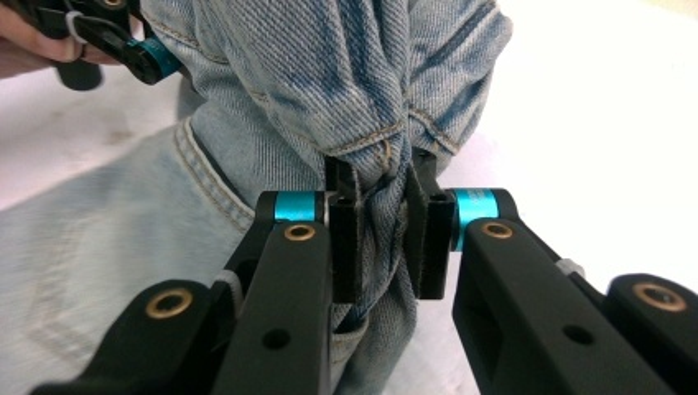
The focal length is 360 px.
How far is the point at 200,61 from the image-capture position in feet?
0.43

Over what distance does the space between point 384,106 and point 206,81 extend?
82 mm

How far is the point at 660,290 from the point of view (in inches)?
2.36

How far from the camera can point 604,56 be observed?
0.704ft

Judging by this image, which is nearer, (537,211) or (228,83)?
(228,83)

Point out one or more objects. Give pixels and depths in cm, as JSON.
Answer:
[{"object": "shorts", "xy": [313, 74], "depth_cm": 9.0}]

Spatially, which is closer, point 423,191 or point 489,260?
point 489,260

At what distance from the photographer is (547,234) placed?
0.521 feet

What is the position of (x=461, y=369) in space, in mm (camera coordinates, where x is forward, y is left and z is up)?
(135, -43, -65)

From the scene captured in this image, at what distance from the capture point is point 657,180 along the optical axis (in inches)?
6.48

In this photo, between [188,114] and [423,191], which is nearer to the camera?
[423,191]

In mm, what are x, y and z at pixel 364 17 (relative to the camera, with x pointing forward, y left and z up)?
(90, -4, 46)

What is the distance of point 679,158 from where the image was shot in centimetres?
16.9

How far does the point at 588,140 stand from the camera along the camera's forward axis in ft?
0.60

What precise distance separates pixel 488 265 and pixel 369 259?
0.134 ft

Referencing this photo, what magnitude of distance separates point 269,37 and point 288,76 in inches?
0.40

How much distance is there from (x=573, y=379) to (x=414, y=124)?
8.1 cm

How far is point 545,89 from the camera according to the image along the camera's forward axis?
8.17 inches
